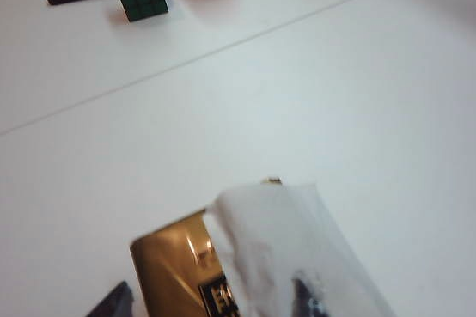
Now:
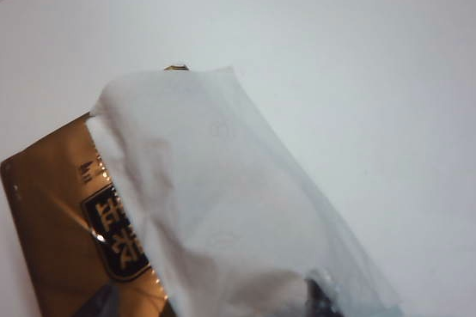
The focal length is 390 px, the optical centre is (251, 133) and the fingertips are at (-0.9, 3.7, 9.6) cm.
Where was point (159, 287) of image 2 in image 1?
out of view
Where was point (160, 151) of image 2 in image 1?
[264, 254]
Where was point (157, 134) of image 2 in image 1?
[263, 239]
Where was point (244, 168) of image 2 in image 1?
[329, 278]
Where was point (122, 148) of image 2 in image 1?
[232, 245]
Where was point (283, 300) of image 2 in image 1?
out of view
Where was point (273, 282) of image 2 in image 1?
out of view
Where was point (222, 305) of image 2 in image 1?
out of view
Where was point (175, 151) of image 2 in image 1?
[276, 255]
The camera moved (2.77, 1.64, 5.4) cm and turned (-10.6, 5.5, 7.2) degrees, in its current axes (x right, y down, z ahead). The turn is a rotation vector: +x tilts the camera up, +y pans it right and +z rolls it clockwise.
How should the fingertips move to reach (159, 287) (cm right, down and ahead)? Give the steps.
In image 1: out of view, so can't triangulate
Estimated depth ≈ 12.8 cm
Right of the camera = (x - centre x) * depth / focal length = (159 - 251) * 12.8 / 390 = -3.0 cm
Down from the camera = (y - centre y) * depth / focal length = (287 - 133) * 12.8 / 390 = 5.1 cm
Offset = (right, down, depth) - fingertips = (-3.0, 5.1, 12.8) - (-0.9, 3.7, 9.6) = (-2.1, 1.4, 3.2) cm
Would the fingertips close on that exact spot? no
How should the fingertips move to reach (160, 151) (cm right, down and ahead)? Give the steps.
In image 1: (264, 254)
Lens distortion: small
With the camera's turn undone = (264, 254) rotated by (10.6, -5.5, -7.2) degrees = (237, 178)
Parallax in x = 237 - 160 = 77 px
Pixels from centre = 237 - 251 = -14 px
Depth = (focal length * move right - pixels from centre * move ahead) / parallax = (390 * 2.77 - (-14) * 5.4) / 77 = (1080.3 - (-75.6)) / 77 = 1155.9 / 77 = 15.0 cm
Right of the camera = (x - centre x) * depth / focal length = (160 - 251) * 15.0 / 390 = -3.5 cm
Down from the camera = (y - centre y) * depth / focal length = (151 - 133) * 15.0 / 390 = 0.7 cm
Offset = (right, down, depth) - fingertips = (-3.5, 0.7, 15.0) - (-0.9, 3.7, 9.6) = (-2.6, -3.0, 5.4) cm
Would the fingertips close on that exact spot? no
